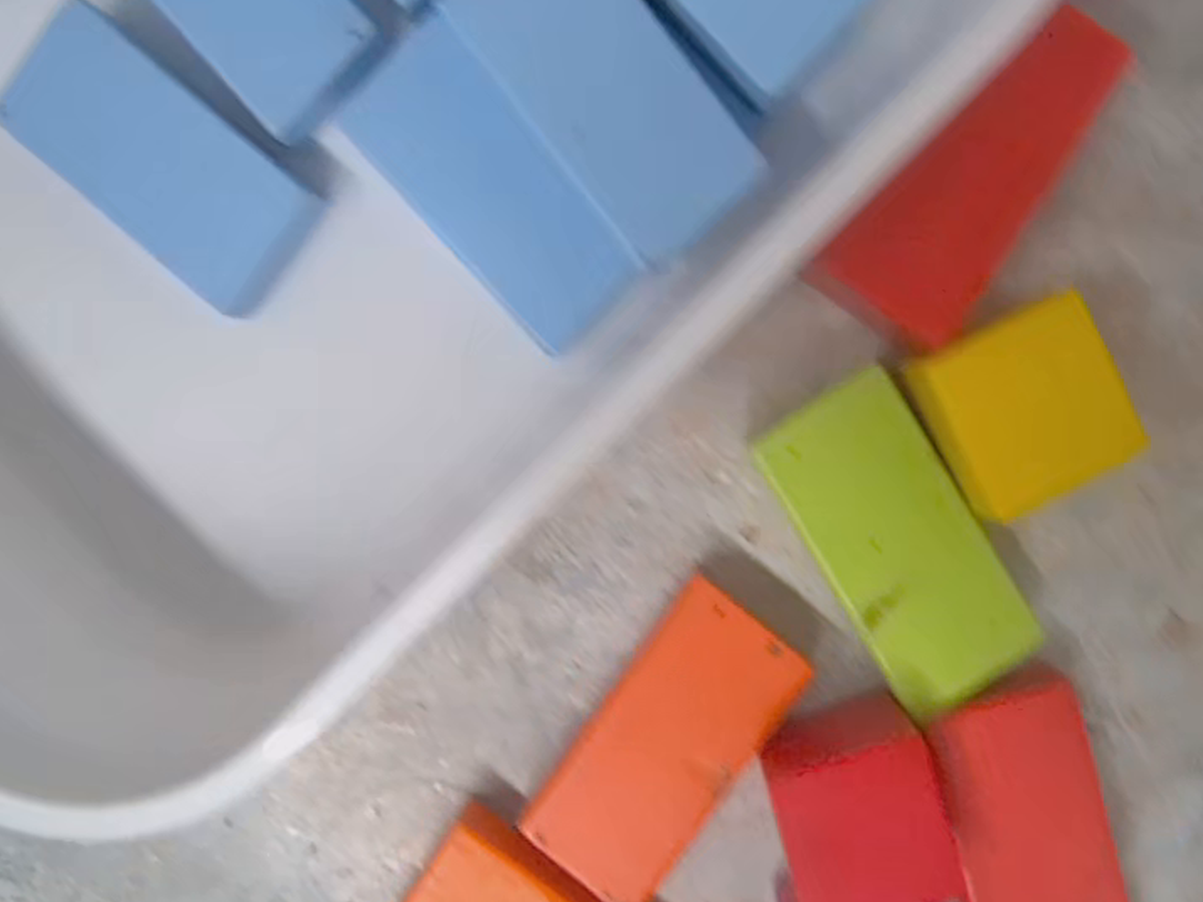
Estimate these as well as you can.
**Question:** Which has less clearance from the photo's bottom edge, the orange brick at (712, 682) or the green brick at (880, 514)?
**Answer:** The orange brick

**Question:** Should the camera swing left or right to carry the white plastic tray at (84, 520) away from the centre of the view?
**Answer:** Right

